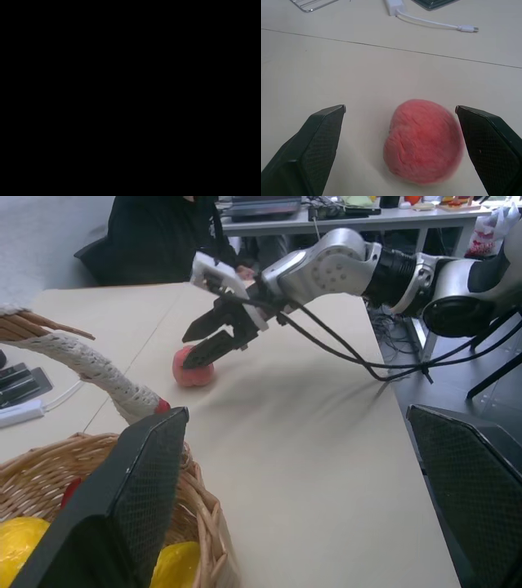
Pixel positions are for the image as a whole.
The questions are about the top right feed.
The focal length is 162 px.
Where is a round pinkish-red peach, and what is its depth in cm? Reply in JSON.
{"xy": [424, 141], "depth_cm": 9.5}
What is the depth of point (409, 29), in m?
0.276
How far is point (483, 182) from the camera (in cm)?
7.3
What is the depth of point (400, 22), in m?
0.289
